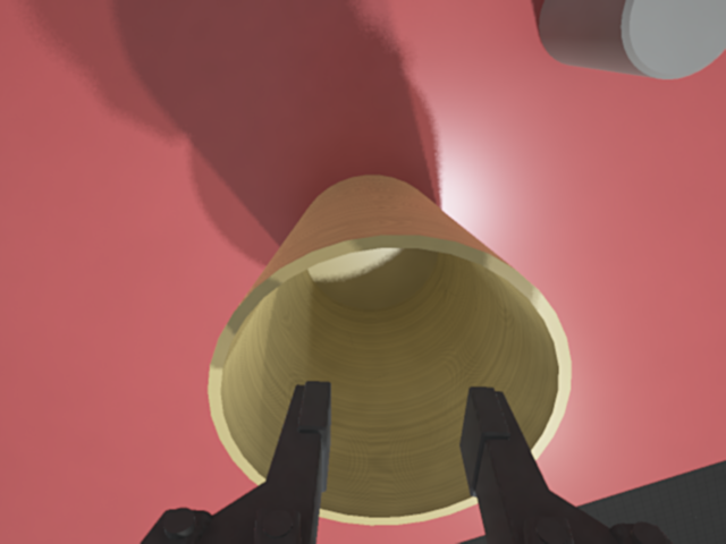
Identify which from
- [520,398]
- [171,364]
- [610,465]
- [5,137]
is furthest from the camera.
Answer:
[610,465]

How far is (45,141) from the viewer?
7.55 inches

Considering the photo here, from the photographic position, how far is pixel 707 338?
9.57 inches

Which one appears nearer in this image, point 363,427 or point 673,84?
point 363,427

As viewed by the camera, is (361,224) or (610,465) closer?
(361,224)

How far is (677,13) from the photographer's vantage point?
0.125 metres

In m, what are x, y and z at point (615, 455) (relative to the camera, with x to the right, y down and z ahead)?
(0.139, 0.101, 0.275)

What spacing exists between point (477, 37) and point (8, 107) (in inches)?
6.88

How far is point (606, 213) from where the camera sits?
21.3cm

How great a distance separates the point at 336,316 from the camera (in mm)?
213

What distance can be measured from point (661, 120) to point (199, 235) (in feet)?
0.631

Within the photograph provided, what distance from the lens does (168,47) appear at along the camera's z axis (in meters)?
0.179

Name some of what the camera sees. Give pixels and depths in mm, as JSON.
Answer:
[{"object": "cup", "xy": [386, 350], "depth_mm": 201}, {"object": "cylinder", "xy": [635, 35], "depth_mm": 127}]

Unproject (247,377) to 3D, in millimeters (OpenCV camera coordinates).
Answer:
(-33, 30, 142)

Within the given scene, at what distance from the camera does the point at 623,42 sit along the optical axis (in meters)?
0.128

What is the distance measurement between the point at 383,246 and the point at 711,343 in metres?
0.220

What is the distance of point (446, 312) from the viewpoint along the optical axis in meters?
0.196

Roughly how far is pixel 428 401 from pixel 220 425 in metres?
0.076
